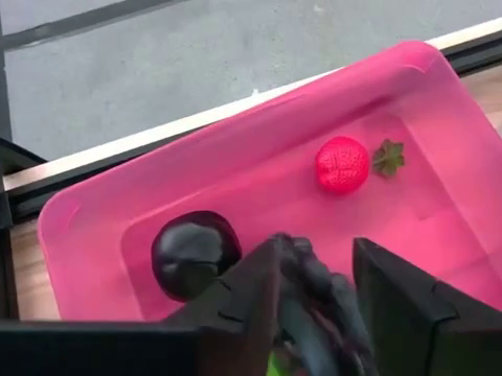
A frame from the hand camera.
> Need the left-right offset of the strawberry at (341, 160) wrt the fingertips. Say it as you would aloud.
right by twenty-four millimetres
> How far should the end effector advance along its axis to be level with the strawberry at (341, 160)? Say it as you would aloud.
one hundred fifteen millimetres
